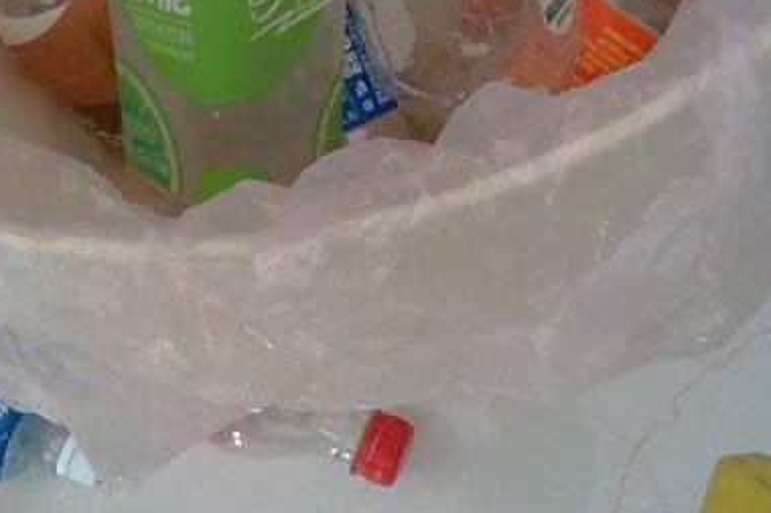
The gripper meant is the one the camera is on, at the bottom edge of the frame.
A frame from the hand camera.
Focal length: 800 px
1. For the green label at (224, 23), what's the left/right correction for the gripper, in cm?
I'd say 2.0cm to the left.
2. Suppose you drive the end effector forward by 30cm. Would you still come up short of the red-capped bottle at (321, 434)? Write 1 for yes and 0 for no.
0
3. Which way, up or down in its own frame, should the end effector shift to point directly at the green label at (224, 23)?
Move up.
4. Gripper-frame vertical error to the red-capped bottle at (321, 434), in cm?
It's 20.5cm down.
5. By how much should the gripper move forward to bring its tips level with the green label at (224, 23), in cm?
About 12.7cm, forward only.
